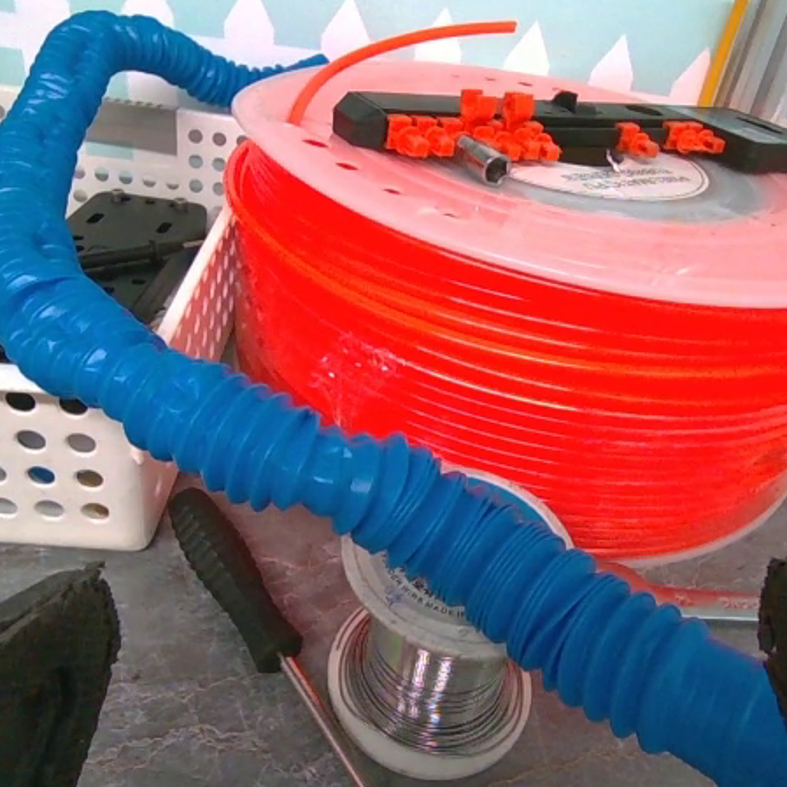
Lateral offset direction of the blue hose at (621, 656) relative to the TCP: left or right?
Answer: right
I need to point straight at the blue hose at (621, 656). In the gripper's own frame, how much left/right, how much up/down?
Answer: right by 3.8cm, down by 3.4cm
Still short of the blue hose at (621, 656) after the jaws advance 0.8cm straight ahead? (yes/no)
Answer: yes
